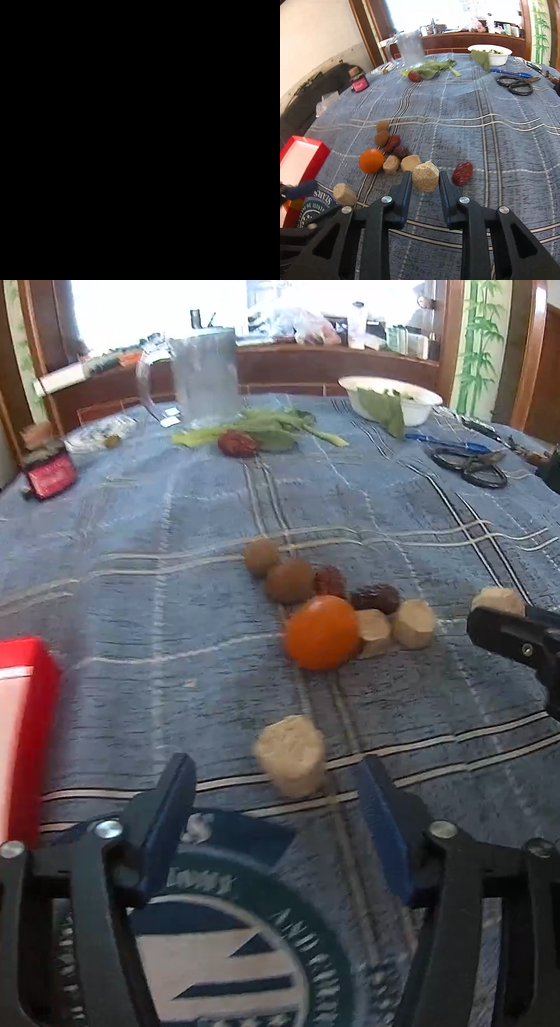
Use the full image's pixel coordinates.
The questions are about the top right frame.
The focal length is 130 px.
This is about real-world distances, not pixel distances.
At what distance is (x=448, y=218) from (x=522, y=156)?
0.127 metres

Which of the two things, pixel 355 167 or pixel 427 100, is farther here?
pixel 427 100

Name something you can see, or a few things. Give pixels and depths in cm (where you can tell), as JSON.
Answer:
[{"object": "orange", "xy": [371, 160], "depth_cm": 15.1}, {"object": "cloth", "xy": [490, 150], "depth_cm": 14.5}, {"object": "box", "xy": [308, 150]}]

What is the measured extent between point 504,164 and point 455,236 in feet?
0.312

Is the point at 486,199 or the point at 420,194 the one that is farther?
the point at 420,194

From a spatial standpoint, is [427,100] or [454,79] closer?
[427,100]

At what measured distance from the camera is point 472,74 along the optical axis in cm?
29.4

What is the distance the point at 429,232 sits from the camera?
104 mm

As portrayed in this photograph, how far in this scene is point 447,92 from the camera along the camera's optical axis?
25.6 cm

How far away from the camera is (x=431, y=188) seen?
0.110 m

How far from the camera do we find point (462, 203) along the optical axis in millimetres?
70

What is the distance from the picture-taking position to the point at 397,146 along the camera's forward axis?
0.170 metres

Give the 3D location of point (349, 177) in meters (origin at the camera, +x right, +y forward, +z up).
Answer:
(-0.106, 0.172, -0.055)

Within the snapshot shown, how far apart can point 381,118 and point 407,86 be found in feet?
0.408

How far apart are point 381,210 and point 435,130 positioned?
0.462ft

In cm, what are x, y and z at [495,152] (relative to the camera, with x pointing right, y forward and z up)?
(9.1, 14.2, -1.5)

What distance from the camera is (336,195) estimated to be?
0.128 meters

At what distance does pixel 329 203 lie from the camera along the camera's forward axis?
147 mm
